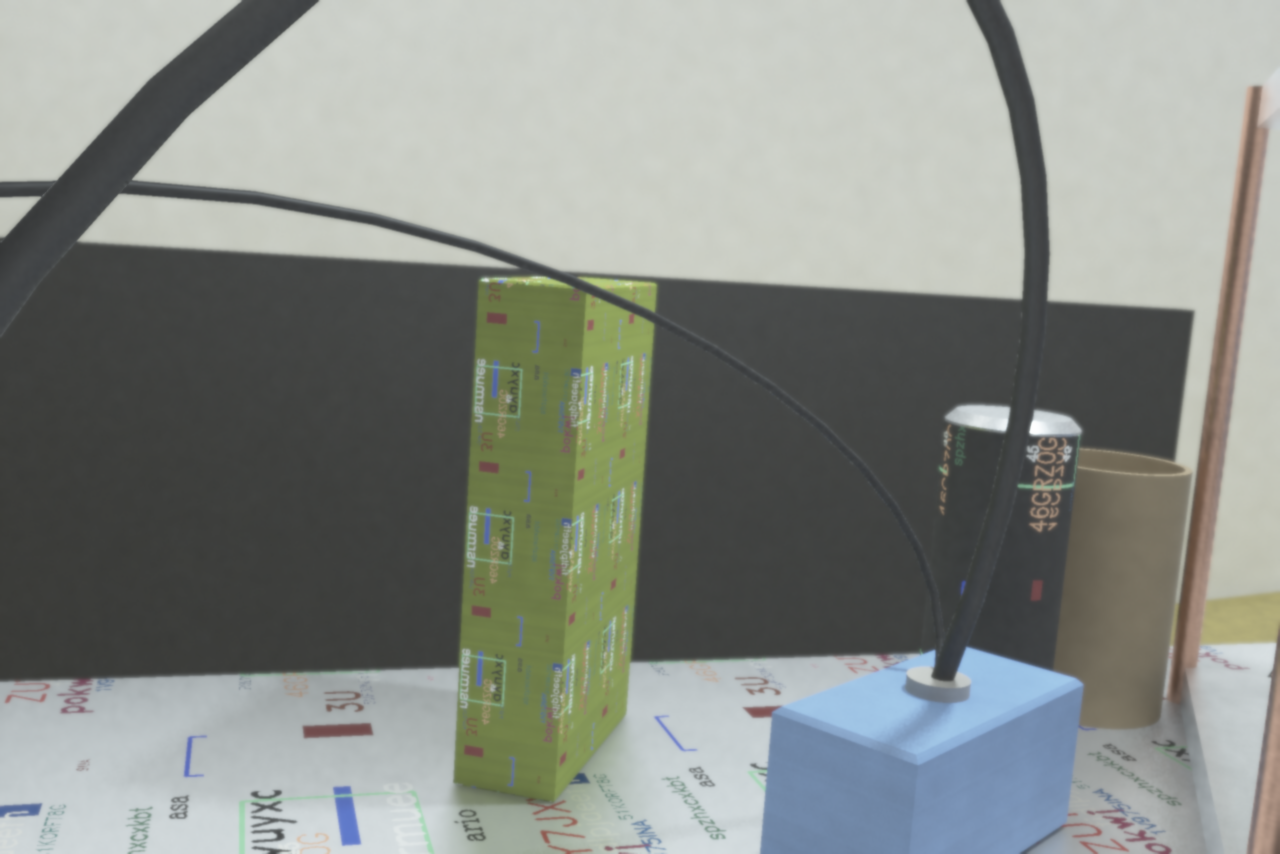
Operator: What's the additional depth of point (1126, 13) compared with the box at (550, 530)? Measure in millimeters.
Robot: It's 3259 mm deeper.
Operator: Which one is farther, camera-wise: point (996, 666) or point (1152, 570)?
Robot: The farther one is point (1152, 570).
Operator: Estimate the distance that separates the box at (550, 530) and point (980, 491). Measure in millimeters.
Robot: Estimated: 177 mm.
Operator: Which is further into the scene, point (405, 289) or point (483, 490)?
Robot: Point (405, 289) lies farther out.
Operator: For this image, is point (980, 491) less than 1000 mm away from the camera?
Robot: yep
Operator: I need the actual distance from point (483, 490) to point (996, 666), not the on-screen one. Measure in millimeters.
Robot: That's roughly 188 mm.
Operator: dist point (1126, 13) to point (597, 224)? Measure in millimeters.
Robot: The distance is about 1790 mm.
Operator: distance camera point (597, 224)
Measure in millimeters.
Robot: Its depth is about 2974 mm.
